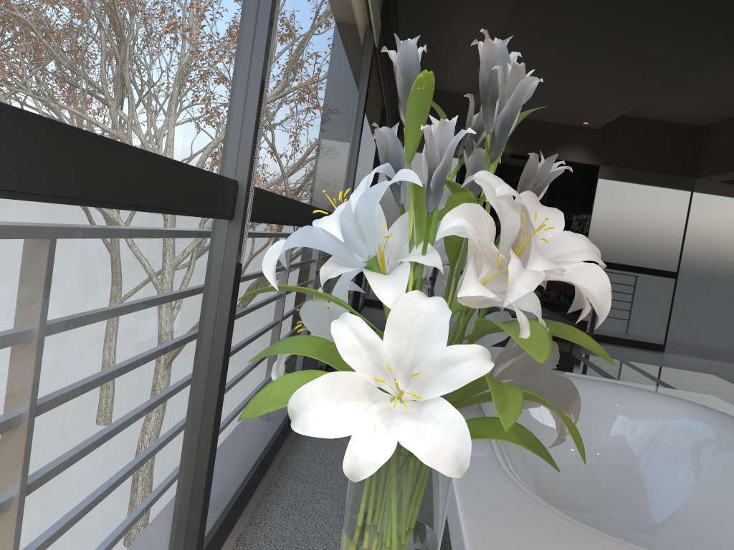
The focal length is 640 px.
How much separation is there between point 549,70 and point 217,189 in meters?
3.25

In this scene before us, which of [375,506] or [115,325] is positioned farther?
[115,325]

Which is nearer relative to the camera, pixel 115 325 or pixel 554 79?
pixel 554 79

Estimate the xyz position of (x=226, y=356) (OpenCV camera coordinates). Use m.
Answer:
(-0.34, 0.22, 1.55)

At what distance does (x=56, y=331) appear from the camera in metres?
3.30

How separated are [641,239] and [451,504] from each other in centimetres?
319

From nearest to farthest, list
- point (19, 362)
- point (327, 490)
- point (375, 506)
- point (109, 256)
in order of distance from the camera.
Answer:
point (375, 506) < point (109, 256) < point (327, 490) < point (19, 362)

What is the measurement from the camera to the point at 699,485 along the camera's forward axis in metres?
2.39

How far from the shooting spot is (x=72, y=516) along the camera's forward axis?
282 centimetres

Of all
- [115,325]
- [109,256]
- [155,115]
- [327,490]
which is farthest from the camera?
[155,115]

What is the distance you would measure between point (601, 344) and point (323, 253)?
2.18m

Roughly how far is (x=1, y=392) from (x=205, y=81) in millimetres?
10972

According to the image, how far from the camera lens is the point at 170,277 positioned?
859 centimetres

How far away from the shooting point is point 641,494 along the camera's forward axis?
2537 millimetres

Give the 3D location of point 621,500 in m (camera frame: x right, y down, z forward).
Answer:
(1.02, 0.93, 2.56)

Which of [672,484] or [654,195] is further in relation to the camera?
[654,195]

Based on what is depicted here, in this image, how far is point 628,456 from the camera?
8.71ft

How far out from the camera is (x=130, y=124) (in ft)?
28.9

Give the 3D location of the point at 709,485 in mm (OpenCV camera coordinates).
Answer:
(1268, 801, 2349)

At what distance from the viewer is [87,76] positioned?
8656mm

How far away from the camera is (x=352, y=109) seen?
5595 millimetres

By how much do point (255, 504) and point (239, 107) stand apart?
6.37 feet

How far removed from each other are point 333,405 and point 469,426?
21 centimetres
